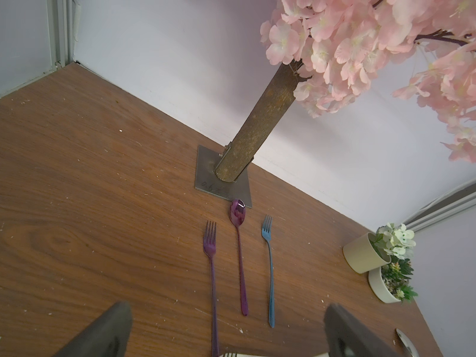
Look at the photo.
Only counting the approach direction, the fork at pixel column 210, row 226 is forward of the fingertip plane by 27.4 centimetres.
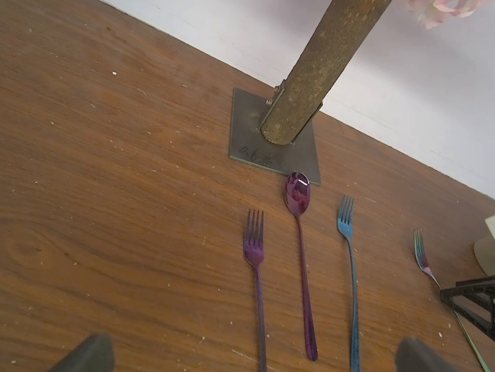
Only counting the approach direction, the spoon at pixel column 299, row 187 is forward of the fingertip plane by 29.7 centimetres.
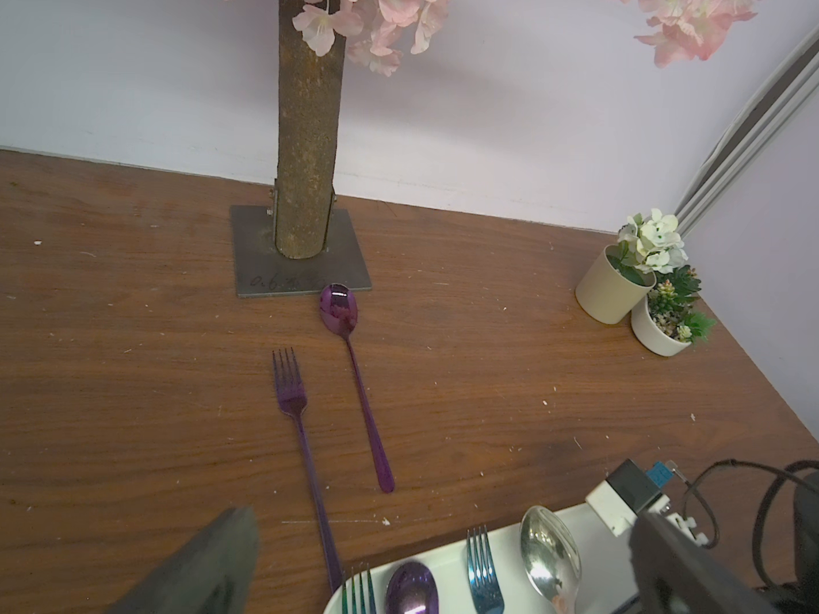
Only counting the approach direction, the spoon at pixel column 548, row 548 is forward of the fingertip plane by 13.8 centimetres.
